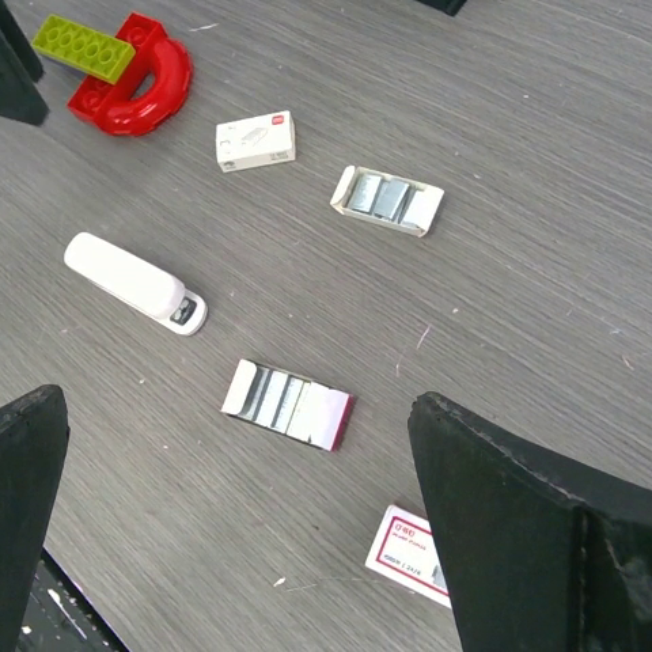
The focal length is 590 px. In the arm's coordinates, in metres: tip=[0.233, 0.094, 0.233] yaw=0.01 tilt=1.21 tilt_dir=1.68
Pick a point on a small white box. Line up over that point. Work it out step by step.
Small white box: at (257, 139)
Where the gripper would land: (338, 476)
Gap right in the image ≈ -0.041 m
Gap up in the image ≈ 0.230 m
Image right, in the arm's axes = (cos(yaw), sin(yaw)) = (cos(0.01), sin(0.01)) = (1.000, 0.010)
Image up, in the arm's axes = (-sin(yaw), cos(yaw)) = (-0.010, 1.000)
Move = gap right · image right + gap up · image up = -0.041 · (1.000, 0.010) + 0.230 · (-0.010, 1.000) = (-0.043, 0.230) m
New position = tip + move = (0.233, 0.094) + (-0.043, 0.230) = (0.190, 0.324) m
Distance to move = √((-0.043)² + 0.230²) = 0.234 m
Lined up to begin with (within 0.02 m)? 0.234 ≥ 0.02, so no
